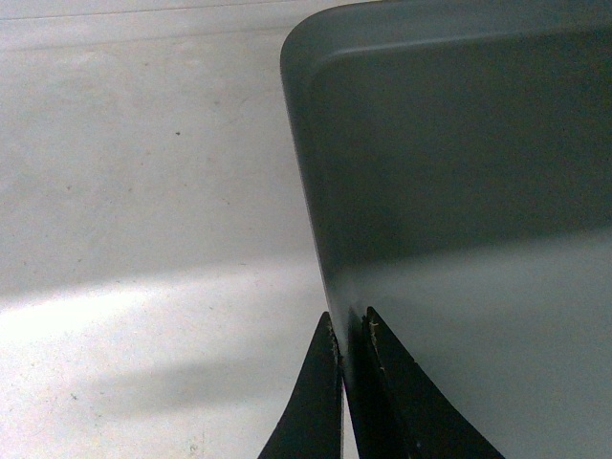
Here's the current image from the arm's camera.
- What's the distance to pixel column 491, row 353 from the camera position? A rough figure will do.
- It's about 0.10 m away.
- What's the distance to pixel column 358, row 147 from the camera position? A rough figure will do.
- It's about 0.14 m away.
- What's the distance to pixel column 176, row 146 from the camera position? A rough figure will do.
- It's about 0.25 m away.
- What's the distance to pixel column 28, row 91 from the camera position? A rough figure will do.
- It's about 0.28 m away.
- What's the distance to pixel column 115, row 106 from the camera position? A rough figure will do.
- It's about 0.27 m away.
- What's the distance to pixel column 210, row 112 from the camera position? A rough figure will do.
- It's about 0.27 m away.
